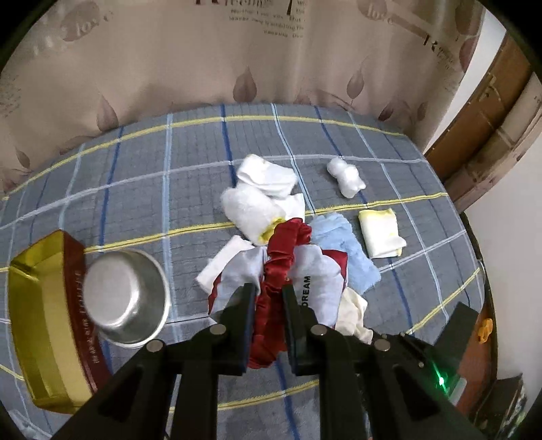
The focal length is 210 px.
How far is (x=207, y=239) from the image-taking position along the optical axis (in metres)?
0.254

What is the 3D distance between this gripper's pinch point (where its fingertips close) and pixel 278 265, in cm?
1.6

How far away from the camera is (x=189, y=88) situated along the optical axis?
0.981 ft

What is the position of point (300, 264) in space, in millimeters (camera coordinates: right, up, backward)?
(22, -21, -136)

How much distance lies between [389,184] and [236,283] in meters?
0.380

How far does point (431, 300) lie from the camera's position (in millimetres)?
262

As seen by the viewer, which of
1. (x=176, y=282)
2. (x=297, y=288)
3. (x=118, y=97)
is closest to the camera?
(x=297, y=288)

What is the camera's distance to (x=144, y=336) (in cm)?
18.5

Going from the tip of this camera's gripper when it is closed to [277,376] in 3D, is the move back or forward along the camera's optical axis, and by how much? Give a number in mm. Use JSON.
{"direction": "forward", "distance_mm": 61}

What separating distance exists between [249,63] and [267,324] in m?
0.404

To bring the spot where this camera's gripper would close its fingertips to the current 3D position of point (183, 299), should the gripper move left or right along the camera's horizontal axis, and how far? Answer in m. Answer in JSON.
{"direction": "left", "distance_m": 0.096}

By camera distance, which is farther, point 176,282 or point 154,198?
point 154,198

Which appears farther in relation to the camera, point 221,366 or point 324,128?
point 324,128

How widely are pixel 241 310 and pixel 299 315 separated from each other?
0.027 m

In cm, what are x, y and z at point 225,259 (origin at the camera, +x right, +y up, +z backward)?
(-4.3, -2.7, -21.1)

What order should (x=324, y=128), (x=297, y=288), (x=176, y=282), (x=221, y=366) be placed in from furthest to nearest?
(x=324, y=128) > (x=176, y=282) > (x=297, y=288) > (x=221, y=366)

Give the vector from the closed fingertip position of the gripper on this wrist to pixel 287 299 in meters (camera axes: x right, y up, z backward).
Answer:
(0.010, 0.001, 0.029)

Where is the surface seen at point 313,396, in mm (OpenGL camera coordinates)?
(54, -193, -184)

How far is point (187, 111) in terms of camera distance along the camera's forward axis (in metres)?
0.331

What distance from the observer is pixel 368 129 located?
438mm

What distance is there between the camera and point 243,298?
0.102 meters

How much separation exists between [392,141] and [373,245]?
0.370 m

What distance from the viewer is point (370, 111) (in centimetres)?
45.7

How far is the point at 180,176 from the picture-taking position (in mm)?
288

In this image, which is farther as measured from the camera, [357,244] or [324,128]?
[324,128]

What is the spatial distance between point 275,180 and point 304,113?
0.777ft

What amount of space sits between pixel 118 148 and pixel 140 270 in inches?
10.24
